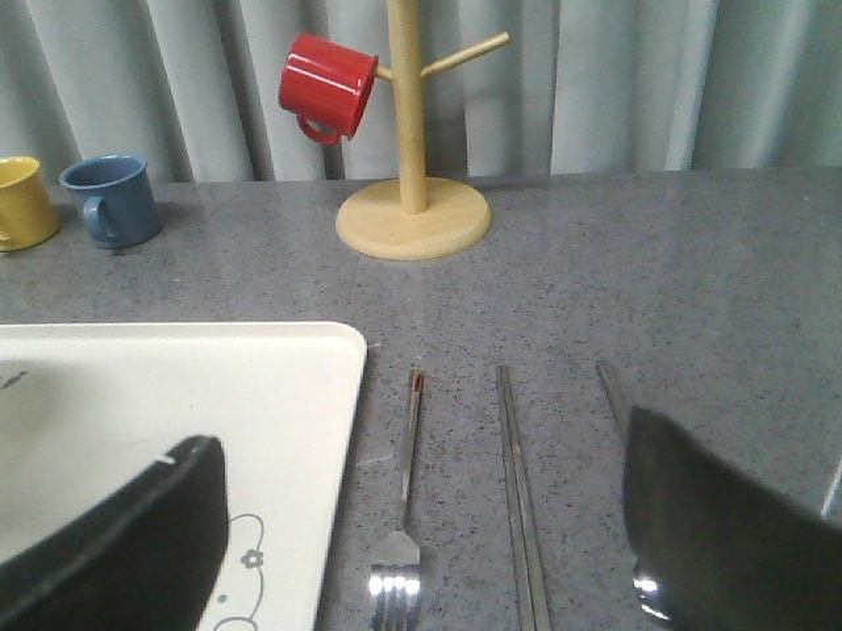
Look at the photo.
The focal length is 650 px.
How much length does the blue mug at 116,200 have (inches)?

Looks like 3.7 inches.

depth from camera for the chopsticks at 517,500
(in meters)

Close to 0.358 meters.

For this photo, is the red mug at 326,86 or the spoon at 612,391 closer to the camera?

The spoon.

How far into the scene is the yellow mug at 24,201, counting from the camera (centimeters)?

Close to 60.6 centimeters.

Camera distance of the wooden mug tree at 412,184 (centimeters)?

I'd say 60.2 centimeters.

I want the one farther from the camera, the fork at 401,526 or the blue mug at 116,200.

The blue mug is farther.

